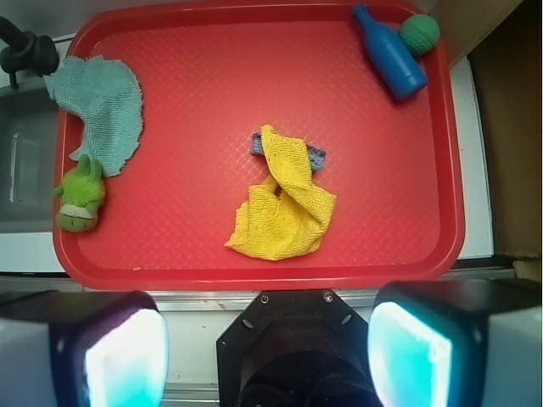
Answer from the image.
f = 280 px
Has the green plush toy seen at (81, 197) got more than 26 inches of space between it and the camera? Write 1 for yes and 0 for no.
0
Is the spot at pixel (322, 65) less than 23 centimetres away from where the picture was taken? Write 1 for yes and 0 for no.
0
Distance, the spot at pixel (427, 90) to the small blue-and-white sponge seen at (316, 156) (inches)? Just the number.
6.2
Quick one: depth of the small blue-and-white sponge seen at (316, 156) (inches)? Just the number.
10.7
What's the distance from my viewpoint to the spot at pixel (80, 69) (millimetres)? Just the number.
288
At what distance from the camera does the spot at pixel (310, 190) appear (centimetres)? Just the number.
25.6
